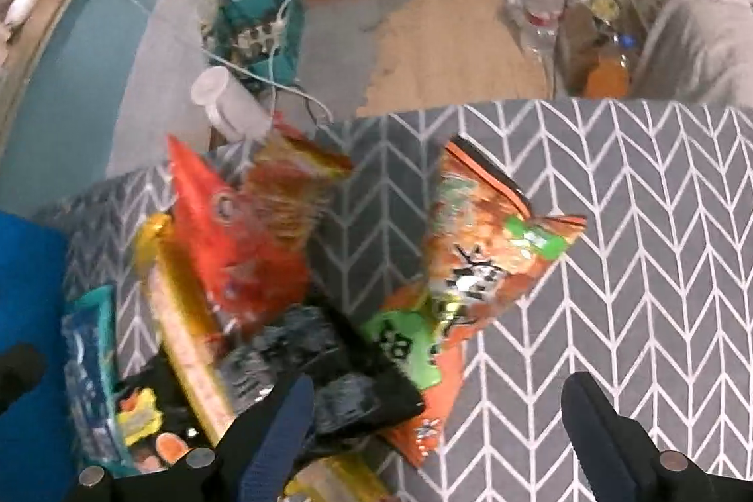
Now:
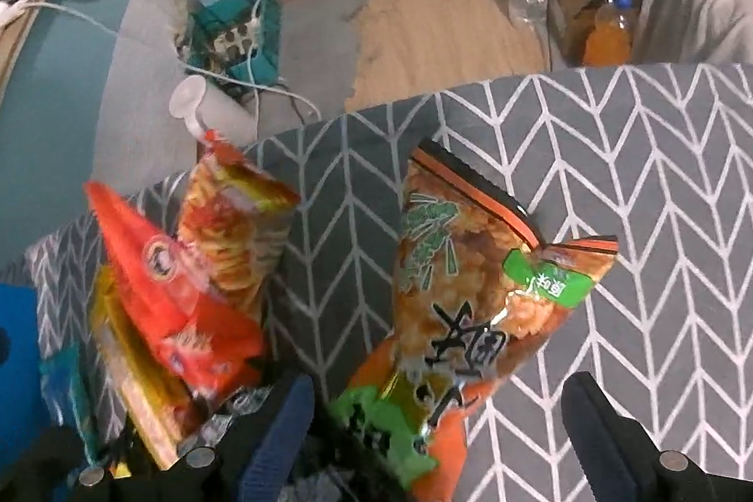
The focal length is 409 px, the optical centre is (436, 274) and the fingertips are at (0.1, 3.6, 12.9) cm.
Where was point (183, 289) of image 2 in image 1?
[241, 233]
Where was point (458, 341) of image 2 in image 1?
[470, 270]
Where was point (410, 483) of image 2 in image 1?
[420, 388]
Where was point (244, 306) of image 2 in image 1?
[293, 250]
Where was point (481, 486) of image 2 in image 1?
[469, 419]
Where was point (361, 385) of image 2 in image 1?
[390, 310]
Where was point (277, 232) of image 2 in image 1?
[323, 199]
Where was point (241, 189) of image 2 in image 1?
[304, 157]
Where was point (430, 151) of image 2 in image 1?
[458, 144]
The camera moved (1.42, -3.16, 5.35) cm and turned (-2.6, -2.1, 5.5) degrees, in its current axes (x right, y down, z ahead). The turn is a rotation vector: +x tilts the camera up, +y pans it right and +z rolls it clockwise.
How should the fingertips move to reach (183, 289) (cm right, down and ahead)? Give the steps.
Match in image 1: (241, 233)
Lens distortion: too large to triangulate
Depth by eye: about 16.8 cm
Right of the camera: about -12.0 cm
Down from the camera: about 0.7 cm
From the fingertips = (right, down, depth) - fingertips = (-12.0, 0.7, 16.8) - (0.1, 3.6, 12.9) = (-12.1, -2.9, 3.9) cm
Is that point where the fingertips would close? no
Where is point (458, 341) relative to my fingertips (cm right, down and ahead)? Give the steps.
Match in image 1: (470, 270)
Lens distortion: small
Corrected for the turn = (470, 270) rotated by (2.6, 2.1, -5.5) degrees = (484, 247)
Shift in y = 247 - 341 = -94 px
Pixels from centre = 247 - 274 = -27 px
Depth = (focal length * move down - pixels from centre * move ahead) / shift = (409 * (-3.16) - (-27) * 5.35) / (-94) = (-1292.44 - (-144.45)) / (-94) = -1147.99 / (-94) = 12.2 cm
Right of the camera = (x - centre x) * depth / focal length = (458 - 436) * 12.2 / 409 = 0.7 cm
Down from the camera = (y - centre y) * depth / focal length = (341 - 274) * 12.2 / 409 = 2.0 cm
From the fingertips = (right, down, depth) - fingertips = (0.7, 2.0, 12.2) - (0.1, 3.6, 12.9) = (0.6, -1.6, -0.7) cm
Is that point where the fingertips would close? maybe
